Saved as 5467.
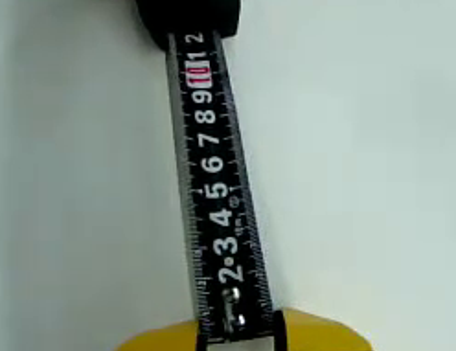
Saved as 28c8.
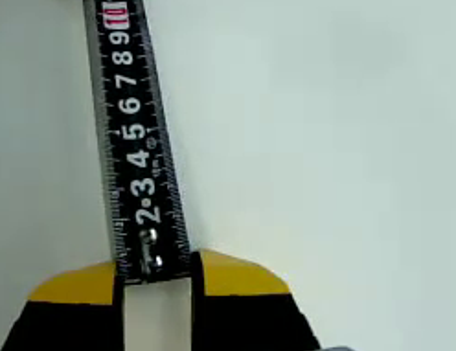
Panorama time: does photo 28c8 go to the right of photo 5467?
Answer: yes
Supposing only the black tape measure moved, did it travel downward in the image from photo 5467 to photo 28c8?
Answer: no
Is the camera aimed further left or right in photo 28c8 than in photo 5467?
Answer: right
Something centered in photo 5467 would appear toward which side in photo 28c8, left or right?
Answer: left
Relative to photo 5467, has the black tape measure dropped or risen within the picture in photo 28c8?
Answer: risen
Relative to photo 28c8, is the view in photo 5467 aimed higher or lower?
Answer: higher
